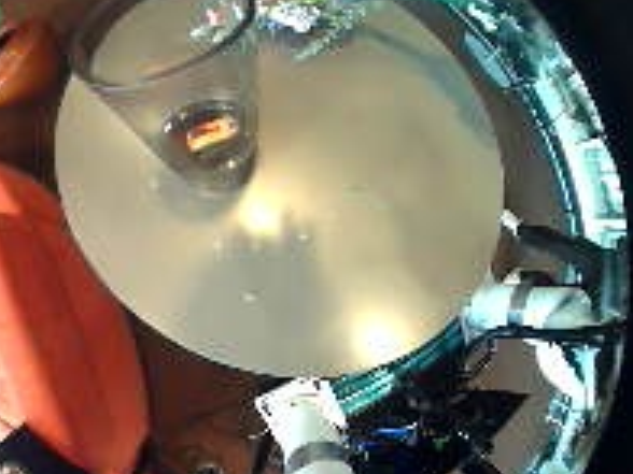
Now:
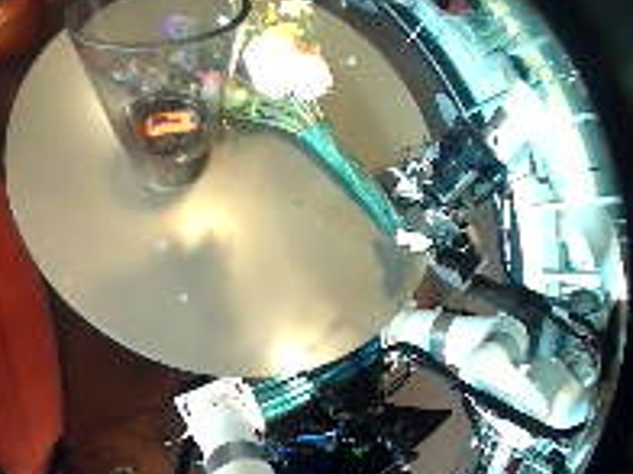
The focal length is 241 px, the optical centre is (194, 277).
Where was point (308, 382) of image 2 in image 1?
[388, 373]
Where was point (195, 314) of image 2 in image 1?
[266, 315]
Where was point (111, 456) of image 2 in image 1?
[195, 453]
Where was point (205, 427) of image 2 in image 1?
[285, 427]
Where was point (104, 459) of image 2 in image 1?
[189, 457]
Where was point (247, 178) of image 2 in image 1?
[300, 171]
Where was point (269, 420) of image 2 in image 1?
[349, 416]
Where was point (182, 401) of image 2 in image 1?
[262, 402]
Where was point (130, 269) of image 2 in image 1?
[197, 278]
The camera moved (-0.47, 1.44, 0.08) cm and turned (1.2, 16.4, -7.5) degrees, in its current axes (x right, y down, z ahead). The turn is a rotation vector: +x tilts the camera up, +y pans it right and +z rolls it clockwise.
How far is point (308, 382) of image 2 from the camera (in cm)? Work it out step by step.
Same point in image 1: (388, 373)
Lens distortion: too large to triangulate
Depth ≈ 44.4 cm
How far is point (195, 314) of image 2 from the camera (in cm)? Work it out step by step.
Same point in image 1: (266, 315)
Lens distortion: small
Without the rotation = (266, 315) rotated by (-1.2, -16.4, 7.5) degrees = (190, 323)
Shift in y = 323 - 314 = 9 px, too small to triangulate
Depth ≈ 35.2 cm
